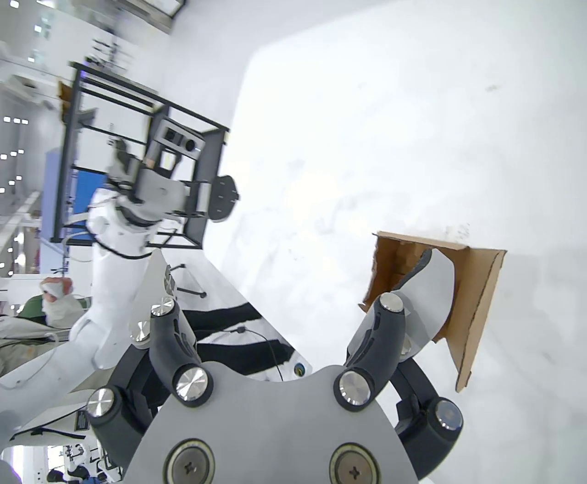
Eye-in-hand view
distance from camera to the spot at pixel x=356, y=451? Answer: It's about 4.7 centimeters away.
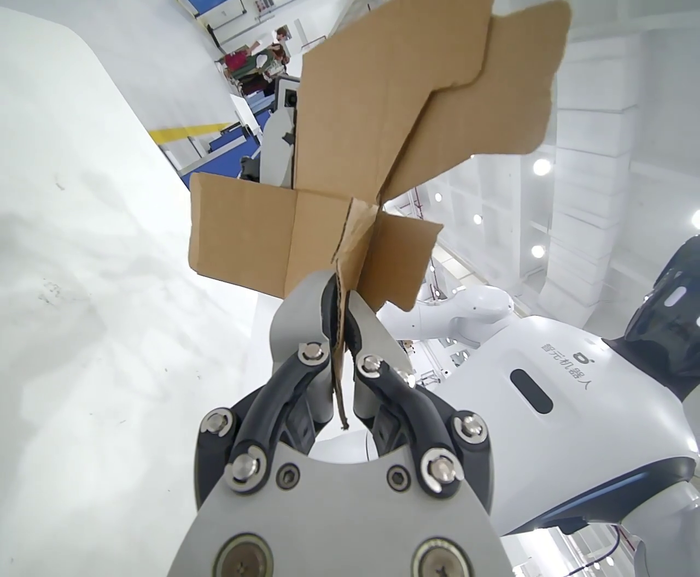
distance from camera to the table seen at x=82, y=245? Answer: It's about 27.0 centimeters away.
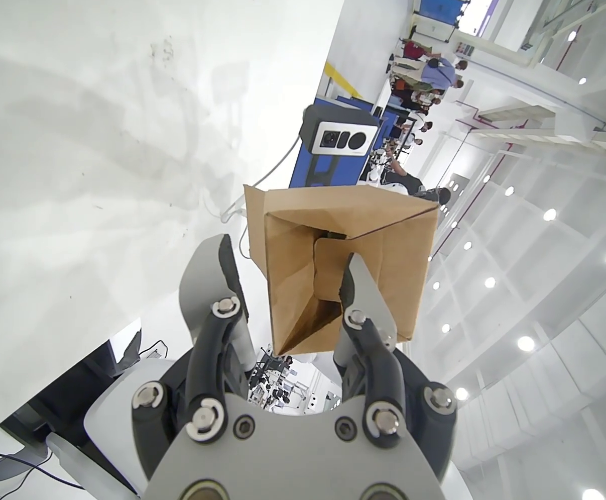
distance from camera to the spot at pixel x=464, y=434? Answer: It's about 429.7 centimeters away.
